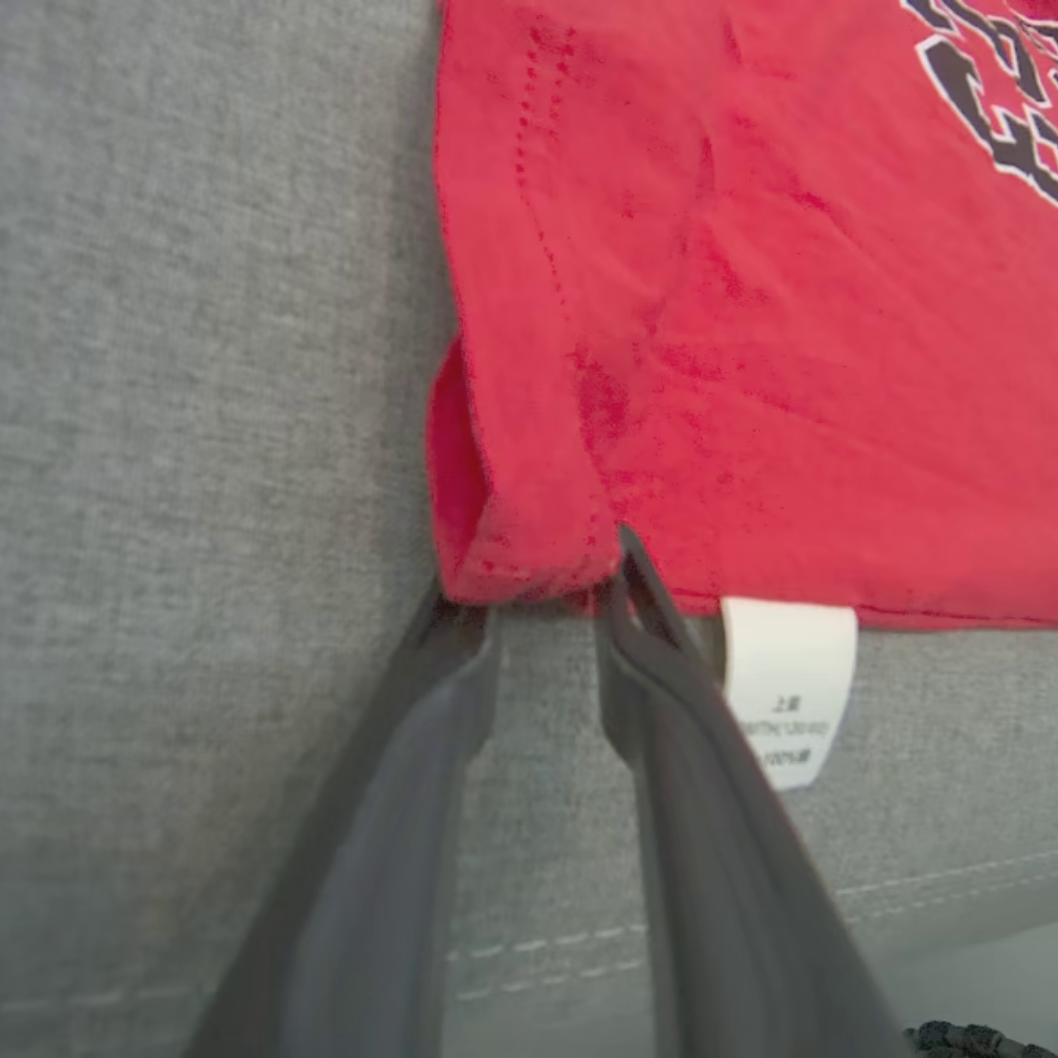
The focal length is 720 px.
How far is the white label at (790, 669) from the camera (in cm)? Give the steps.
Physical size: about 3.0 cm
Edges: (790, 603), (790, 788)
Size in pixels = 788 - 603 = 185 px
Depth = focal length * physical size / size in pixels = 720 * 3.0 / 185 = 11.7 cm
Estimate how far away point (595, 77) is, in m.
0.108
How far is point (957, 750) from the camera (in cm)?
13.4
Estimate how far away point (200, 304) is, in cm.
8.1
